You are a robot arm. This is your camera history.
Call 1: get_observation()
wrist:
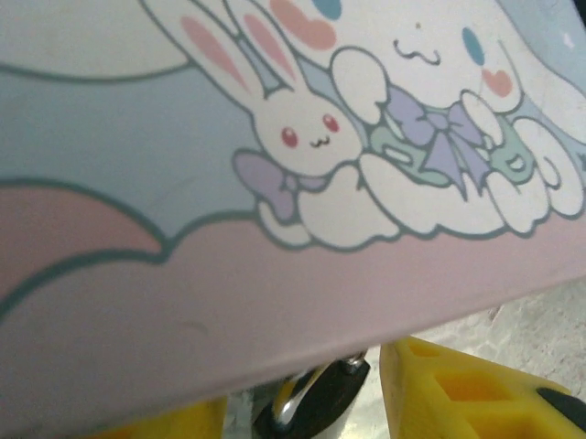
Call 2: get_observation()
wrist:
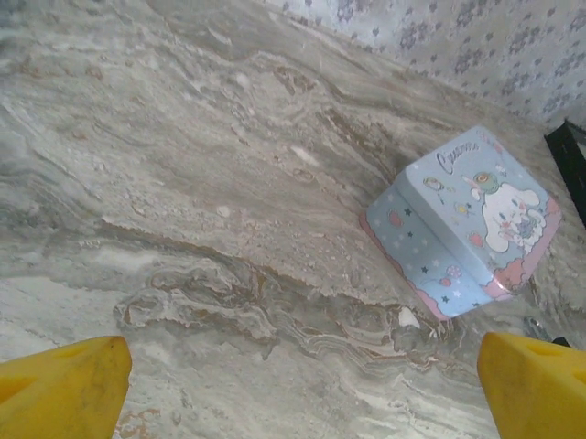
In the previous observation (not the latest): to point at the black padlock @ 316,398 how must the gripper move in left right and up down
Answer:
right by 0.004 m, then down by 0.014 m
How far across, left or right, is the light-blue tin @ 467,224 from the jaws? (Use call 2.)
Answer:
right by 0.131 m
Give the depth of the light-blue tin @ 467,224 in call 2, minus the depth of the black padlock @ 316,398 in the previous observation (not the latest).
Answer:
0.186 m
